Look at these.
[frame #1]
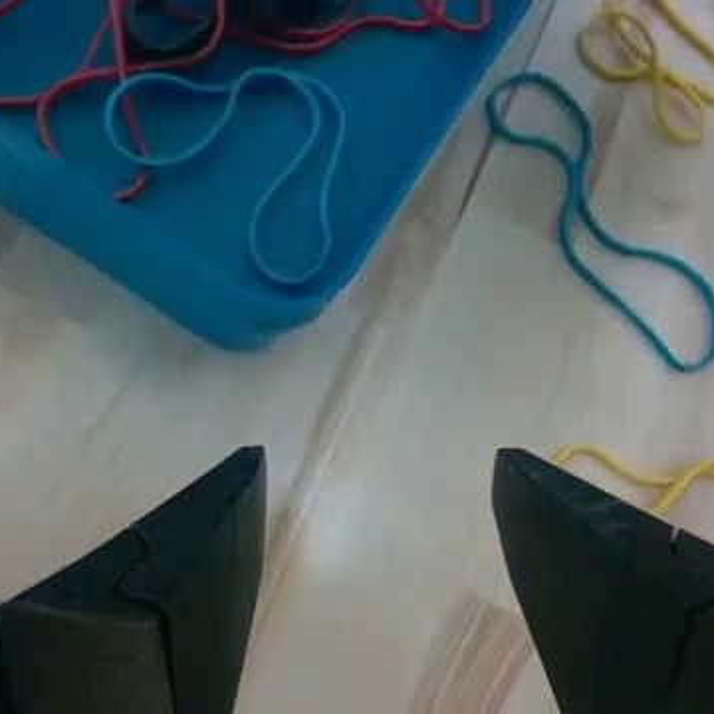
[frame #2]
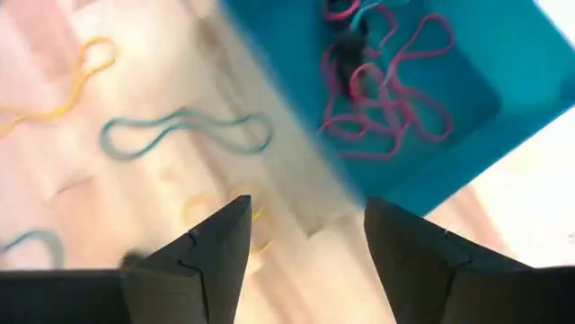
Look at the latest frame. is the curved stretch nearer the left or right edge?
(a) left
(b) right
(a)
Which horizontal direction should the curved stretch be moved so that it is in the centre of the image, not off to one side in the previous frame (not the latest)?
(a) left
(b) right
(a)
